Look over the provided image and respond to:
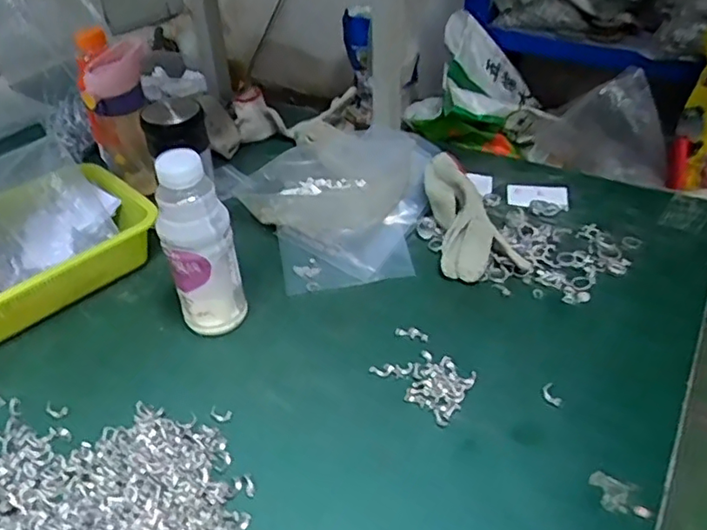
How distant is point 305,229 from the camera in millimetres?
738

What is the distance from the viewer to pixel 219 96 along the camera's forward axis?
988mm

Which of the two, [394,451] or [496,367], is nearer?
[394,451]

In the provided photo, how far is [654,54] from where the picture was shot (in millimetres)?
1626

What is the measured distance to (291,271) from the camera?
2.296 ft

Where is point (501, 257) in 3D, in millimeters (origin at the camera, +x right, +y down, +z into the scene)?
(170, -9, 685)

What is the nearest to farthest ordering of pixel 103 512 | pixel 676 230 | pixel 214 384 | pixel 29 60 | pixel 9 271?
pixel 103 512 → pixel 214 384 → pixel 9 271 → pixel 676 230 → pixel 29 60

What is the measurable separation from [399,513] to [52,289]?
0.431 meters

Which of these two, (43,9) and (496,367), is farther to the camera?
(43,9)

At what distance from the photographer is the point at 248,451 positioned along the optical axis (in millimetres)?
510

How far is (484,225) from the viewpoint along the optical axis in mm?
693

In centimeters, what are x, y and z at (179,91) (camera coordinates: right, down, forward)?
(-30.7, -30.6, 103.2)

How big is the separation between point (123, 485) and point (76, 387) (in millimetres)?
134

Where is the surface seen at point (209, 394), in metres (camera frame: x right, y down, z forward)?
(-0.138, 0.124, 0.561)

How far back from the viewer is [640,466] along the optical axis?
1.602 feet

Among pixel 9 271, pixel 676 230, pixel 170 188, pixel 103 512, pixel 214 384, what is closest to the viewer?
pixel 103 512

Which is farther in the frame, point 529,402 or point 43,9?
point 43,9

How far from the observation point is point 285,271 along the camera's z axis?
2.298ft

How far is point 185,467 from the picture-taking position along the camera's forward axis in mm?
491

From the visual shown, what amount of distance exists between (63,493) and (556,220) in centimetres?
62.2

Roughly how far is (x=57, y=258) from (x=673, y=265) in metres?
0.696

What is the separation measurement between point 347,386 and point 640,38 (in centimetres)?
162.9

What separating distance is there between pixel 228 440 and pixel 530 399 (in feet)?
0.900
